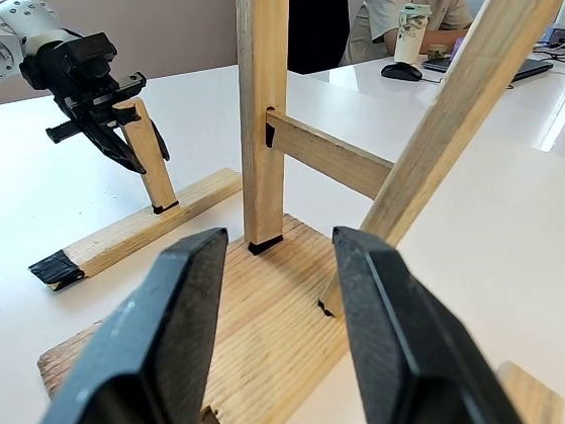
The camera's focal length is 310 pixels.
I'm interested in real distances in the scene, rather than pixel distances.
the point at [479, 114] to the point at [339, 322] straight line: 153 millimetres
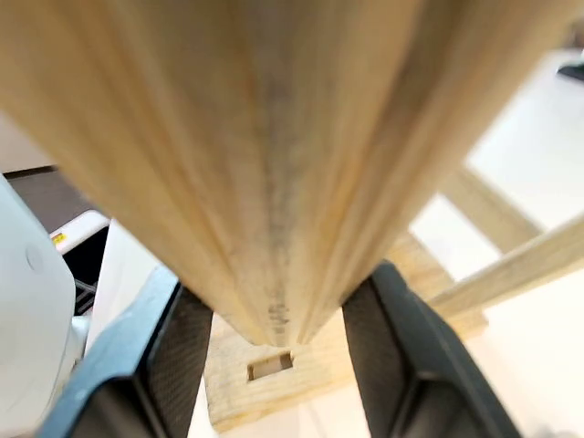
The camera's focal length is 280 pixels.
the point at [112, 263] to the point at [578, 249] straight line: 390 millimetres
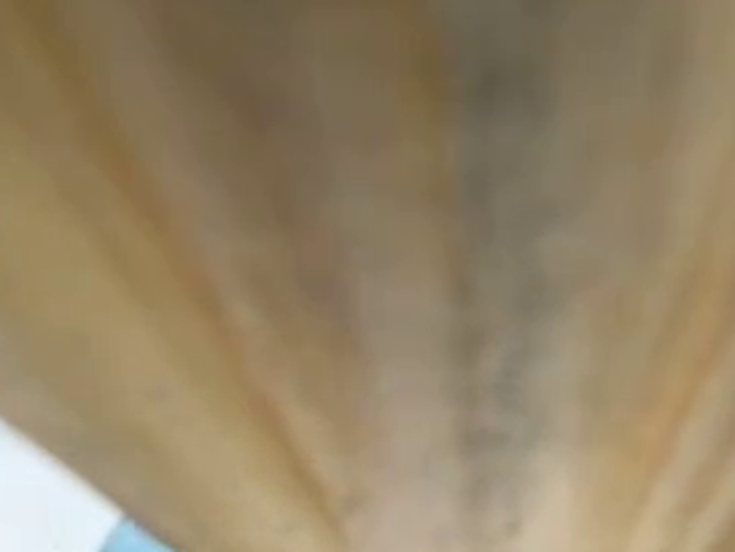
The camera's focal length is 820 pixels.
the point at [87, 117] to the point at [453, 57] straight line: 16 millimetres
